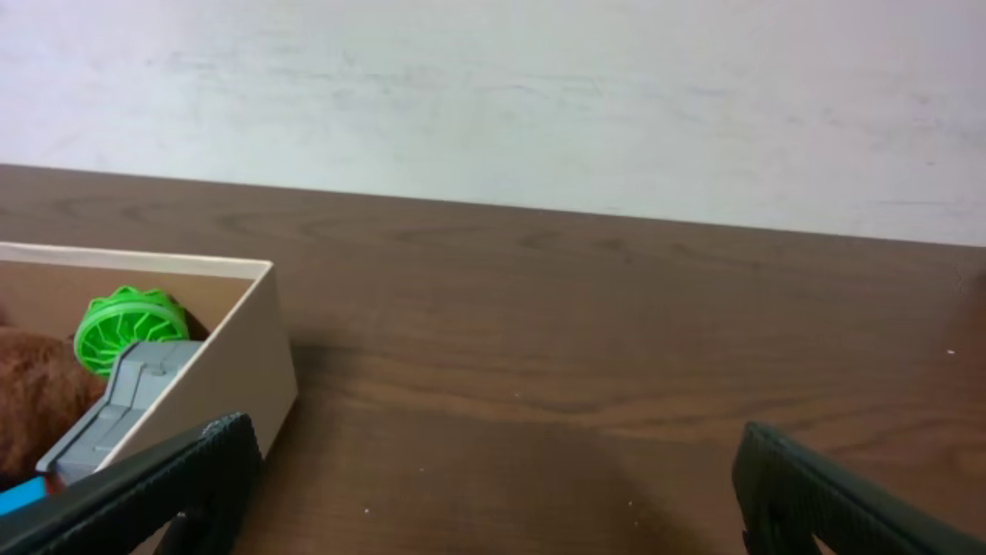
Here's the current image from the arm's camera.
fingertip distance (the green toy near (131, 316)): 25.2 centimeters
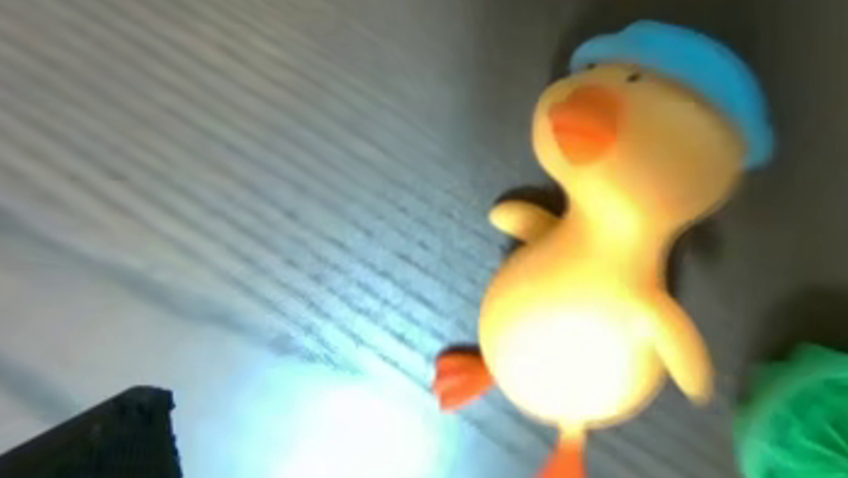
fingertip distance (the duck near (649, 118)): 10.1 centimeters
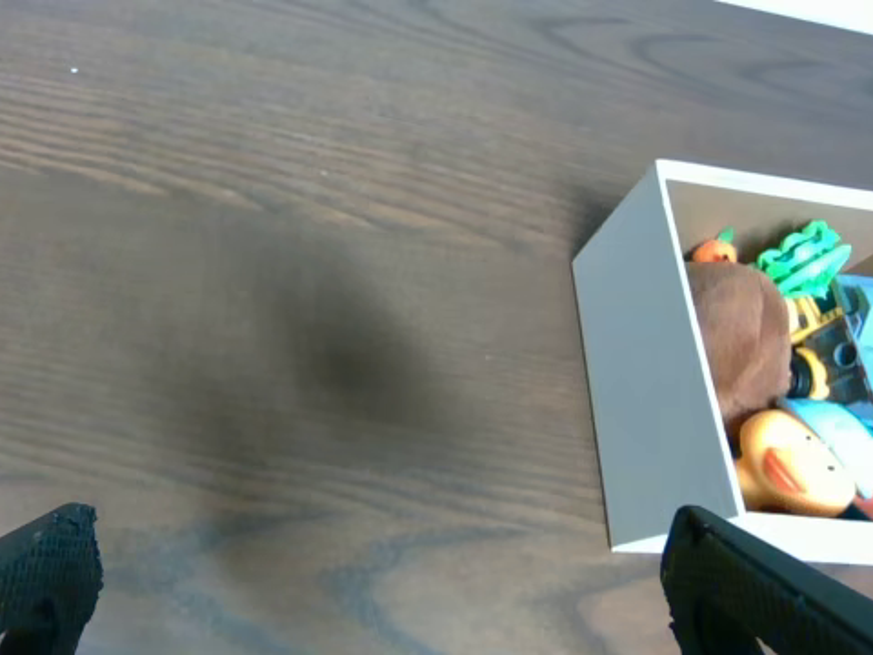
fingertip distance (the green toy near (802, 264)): 34.6 centimeters
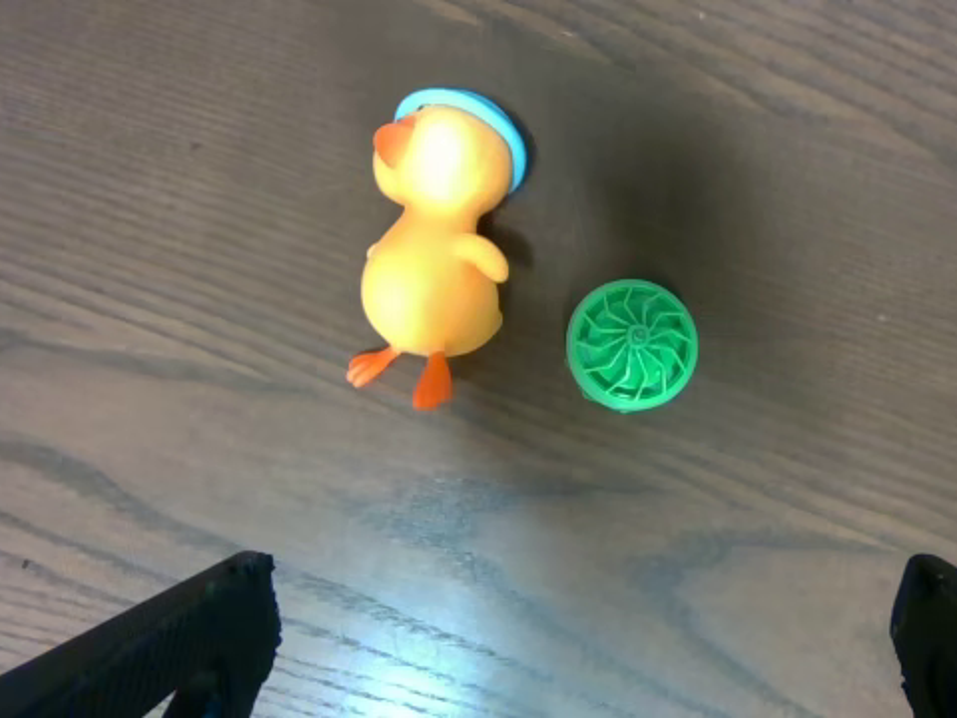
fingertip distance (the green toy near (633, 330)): 16.2 centimeters
